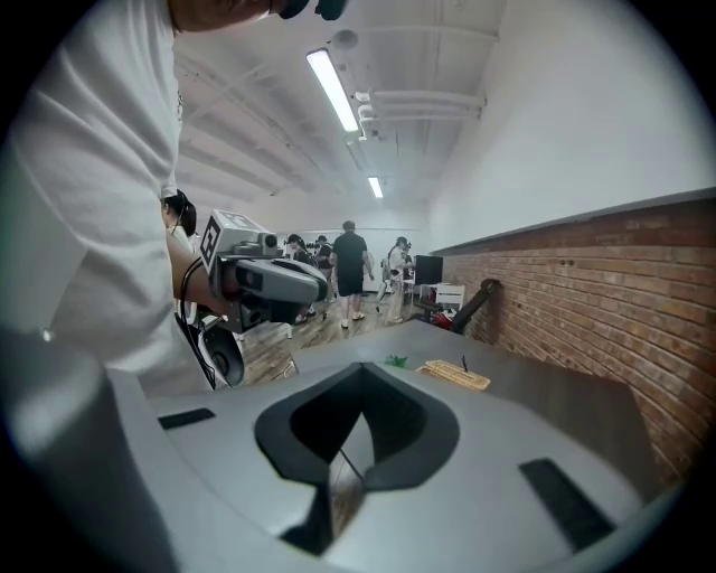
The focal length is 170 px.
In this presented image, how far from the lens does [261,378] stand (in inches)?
53.45

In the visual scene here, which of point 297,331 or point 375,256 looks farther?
point 375,256

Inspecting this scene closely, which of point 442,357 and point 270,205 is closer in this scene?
point 442,357

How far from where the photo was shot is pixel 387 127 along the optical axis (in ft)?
6.824

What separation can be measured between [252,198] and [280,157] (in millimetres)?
2714

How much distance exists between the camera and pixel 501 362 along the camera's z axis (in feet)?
1.757

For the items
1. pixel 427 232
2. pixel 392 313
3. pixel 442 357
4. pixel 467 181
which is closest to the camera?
pixel 442 357

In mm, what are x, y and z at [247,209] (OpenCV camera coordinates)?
(-4267, -2671, 5266)

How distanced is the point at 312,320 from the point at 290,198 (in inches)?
184.19

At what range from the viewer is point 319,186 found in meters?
5.432

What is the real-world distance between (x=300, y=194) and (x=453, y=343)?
6401mm

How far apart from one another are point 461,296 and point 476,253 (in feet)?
1.957

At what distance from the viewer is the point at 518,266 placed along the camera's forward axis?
1.089 metres

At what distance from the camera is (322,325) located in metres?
2.937

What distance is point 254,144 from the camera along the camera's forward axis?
9.138 feet

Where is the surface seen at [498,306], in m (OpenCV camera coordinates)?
(1.318, 0.237, 1.372)

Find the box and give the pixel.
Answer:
(457, 373)

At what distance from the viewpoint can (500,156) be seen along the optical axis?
0.995 metres
